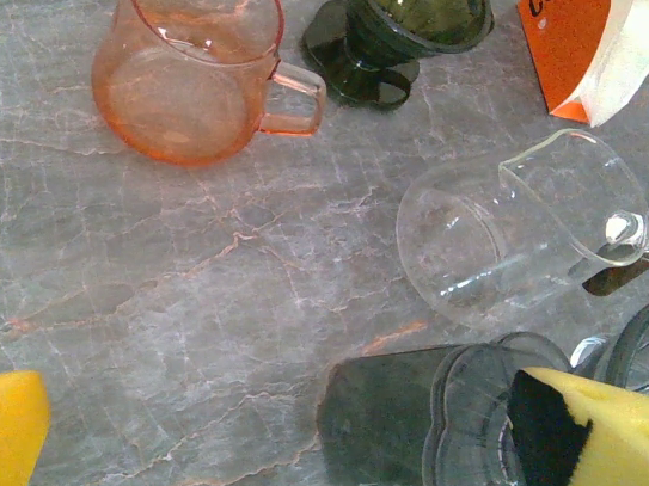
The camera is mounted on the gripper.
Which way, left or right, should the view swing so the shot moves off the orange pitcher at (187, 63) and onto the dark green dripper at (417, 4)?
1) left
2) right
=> 2
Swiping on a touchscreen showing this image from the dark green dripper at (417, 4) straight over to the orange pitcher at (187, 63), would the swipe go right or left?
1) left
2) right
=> 1
